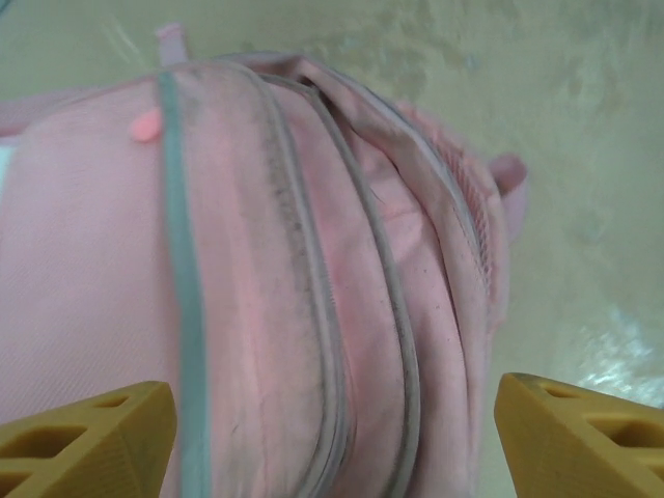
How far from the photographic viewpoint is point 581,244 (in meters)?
0.239

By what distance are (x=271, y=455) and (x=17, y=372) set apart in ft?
0.359

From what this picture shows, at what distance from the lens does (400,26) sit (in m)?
0.349

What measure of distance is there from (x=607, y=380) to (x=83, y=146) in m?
0.293

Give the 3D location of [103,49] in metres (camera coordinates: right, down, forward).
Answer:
(-0.225, -0.197, 0.400)

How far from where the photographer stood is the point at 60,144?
0.207 metres

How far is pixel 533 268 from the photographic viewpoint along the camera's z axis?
23.7cm

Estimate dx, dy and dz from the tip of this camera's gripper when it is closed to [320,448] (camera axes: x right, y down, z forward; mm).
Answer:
(-3, 27, 28)

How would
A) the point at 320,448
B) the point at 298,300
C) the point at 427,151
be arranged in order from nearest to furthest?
the point at 320,448
the point at 298,300
the point at 427,151

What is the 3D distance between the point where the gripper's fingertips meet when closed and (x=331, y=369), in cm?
3.8

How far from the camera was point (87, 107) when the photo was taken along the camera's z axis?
21.6 cm

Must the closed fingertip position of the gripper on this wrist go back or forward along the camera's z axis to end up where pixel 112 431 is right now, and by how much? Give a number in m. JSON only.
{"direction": "back", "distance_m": 0.024}

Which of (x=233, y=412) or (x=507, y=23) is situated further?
(x=507, y=23)

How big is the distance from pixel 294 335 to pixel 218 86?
0.135 m

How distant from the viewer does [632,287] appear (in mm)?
223

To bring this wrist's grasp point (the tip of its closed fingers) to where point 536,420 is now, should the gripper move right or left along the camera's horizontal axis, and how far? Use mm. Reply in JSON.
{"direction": "right", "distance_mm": 39}

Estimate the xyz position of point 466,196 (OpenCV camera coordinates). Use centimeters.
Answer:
(7.0, -2.5, 20.3)

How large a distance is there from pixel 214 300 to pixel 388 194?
0.099 m

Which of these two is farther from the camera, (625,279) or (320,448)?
(625,279)

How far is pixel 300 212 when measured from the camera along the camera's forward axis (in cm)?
16.0

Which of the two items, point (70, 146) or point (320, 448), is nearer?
point (320, 448)

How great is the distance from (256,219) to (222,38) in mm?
294

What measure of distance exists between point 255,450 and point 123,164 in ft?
0.485

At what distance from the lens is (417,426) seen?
0.444 ft

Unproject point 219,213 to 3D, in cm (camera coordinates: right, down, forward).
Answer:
(-4.4, -1.4, 16.5)

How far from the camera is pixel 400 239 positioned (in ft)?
0.611

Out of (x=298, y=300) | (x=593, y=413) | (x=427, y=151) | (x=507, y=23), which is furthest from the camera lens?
(x=507, y=23)
